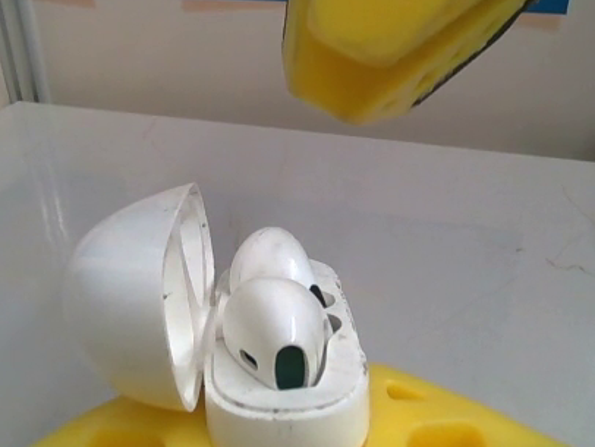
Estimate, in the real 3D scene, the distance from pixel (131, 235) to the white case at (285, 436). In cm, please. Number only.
3.0

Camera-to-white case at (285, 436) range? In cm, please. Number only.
6.3

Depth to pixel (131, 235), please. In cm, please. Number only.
7.2

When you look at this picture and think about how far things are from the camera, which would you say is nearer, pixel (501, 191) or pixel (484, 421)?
pixel (484, 421)

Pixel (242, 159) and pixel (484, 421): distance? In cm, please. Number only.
50.1

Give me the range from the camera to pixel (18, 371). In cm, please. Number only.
31.6

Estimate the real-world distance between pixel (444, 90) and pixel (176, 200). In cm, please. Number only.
58.3

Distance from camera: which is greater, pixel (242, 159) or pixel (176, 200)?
pixel (242, 159)

